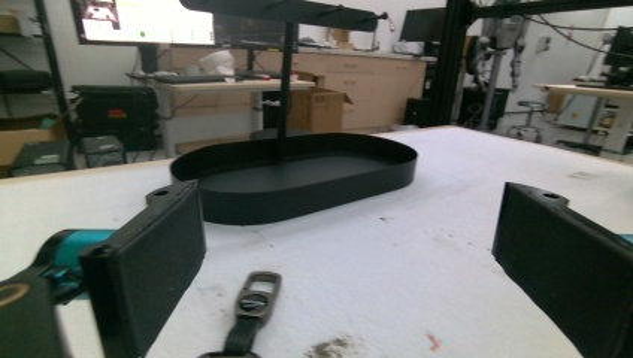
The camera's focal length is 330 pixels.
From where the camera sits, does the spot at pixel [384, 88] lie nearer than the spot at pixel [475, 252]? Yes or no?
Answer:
no
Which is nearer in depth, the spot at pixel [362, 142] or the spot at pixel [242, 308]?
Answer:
spot at pixel [242, 308]
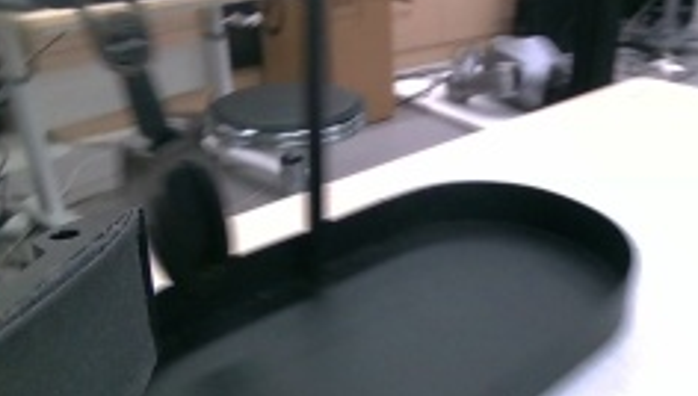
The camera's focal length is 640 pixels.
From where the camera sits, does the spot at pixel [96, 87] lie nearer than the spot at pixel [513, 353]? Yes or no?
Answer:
no
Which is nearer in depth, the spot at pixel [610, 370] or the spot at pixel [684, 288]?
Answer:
spot at pixel [610, 370]
